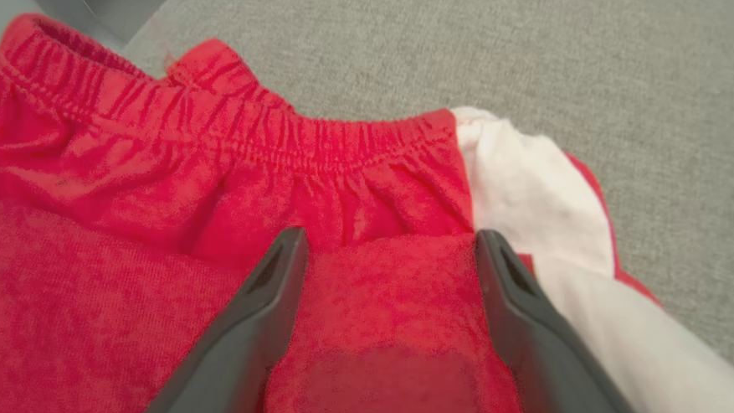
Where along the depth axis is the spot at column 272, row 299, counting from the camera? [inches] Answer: 3.2
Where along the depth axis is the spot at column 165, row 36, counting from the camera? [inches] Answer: 6.7
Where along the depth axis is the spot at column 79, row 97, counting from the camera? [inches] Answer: 4.5
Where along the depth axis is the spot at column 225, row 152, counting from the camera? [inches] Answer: 4.5
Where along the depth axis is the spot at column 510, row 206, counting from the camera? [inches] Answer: 4.3
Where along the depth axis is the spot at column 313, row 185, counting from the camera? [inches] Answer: 4.5
